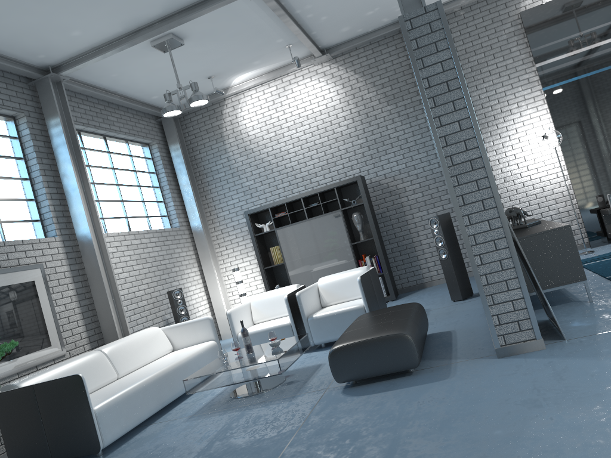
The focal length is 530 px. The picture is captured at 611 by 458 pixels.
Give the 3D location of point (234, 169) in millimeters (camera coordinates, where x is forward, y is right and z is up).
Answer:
(8989, -1201, 1009)

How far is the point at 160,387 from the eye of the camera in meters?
4.80

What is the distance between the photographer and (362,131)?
8.37 m

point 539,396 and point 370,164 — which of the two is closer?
point 539,396

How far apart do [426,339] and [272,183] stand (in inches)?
183

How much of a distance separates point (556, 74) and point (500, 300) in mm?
5121

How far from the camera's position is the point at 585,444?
219cm

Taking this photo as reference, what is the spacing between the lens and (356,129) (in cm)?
839

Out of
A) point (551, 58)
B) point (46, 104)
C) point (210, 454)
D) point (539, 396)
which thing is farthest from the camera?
point (551, 58)

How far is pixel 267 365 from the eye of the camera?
15.6 feet

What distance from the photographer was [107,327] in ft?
20.2

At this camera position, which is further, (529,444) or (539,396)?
(539,396)

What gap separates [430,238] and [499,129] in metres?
1.91

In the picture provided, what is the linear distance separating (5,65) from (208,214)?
4.07 m

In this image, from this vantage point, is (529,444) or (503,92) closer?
(529,444)

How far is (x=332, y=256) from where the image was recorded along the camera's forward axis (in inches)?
314

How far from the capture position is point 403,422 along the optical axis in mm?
2990

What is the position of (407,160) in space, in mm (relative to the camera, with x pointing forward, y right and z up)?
(8195, 1585, 1058)

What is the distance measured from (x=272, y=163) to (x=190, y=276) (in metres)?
2.30

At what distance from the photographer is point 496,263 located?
3.65 metres

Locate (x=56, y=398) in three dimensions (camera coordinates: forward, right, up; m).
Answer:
(4.01, -1.88, -1.29)

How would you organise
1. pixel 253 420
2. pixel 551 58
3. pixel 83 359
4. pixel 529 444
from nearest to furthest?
pixel 529 444
pixel 253 420
pixel 83 359
pixel 551 58

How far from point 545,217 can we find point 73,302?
6422 mm
